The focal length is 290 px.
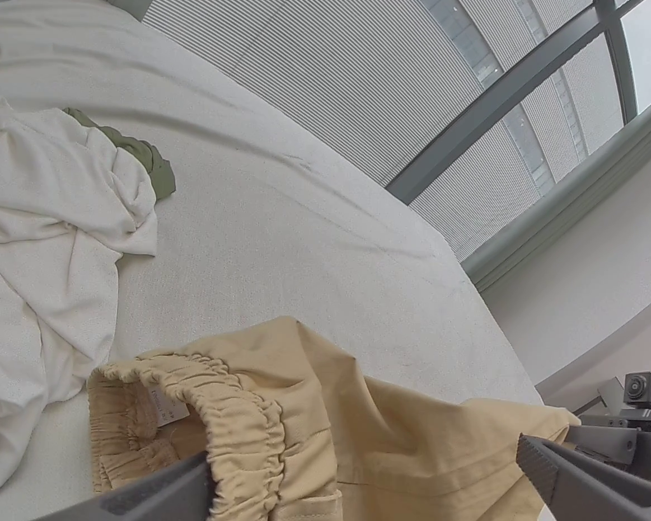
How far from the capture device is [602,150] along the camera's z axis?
4.057 feet

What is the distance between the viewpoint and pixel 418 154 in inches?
55.59

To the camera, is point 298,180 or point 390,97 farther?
point 390,97

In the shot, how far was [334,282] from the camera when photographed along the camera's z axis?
43.6cm

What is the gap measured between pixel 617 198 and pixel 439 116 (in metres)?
1.43

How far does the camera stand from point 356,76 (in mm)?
1119

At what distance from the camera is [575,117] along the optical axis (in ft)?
3.91

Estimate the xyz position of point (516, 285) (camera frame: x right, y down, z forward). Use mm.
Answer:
(1338, 147, 1762)

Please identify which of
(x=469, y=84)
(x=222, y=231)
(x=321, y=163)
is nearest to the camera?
(x=222, y=231)

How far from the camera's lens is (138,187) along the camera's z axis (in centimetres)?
25.9

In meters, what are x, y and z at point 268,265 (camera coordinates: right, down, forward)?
(-0.071, 0.005, 0.363)

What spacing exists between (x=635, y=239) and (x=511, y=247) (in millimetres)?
869

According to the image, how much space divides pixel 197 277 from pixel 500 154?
1.59 m

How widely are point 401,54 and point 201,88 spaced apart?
2.860 ft

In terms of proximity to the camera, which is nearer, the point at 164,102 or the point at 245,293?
the point at 245,293

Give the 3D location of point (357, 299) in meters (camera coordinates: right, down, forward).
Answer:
(0.050, 0.060, 0.445)

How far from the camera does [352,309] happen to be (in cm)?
41.7

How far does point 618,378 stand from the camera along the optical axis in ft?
4.21

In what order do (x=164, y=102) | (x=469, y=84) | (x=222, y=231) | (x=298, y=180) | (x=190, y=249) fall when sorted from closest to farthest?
(x=190, y=249) < (x=222, y=231) < (x=164, y=102) < (x=298, y=180) < (x=469, y=84)

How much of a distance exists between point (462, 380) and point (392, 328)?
0.643 feet

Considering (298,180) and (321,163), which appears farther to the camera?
(321,163)

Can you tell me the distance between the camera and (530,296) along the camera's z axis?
5.470 ft

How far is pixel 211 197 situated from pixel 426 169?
4.040ft
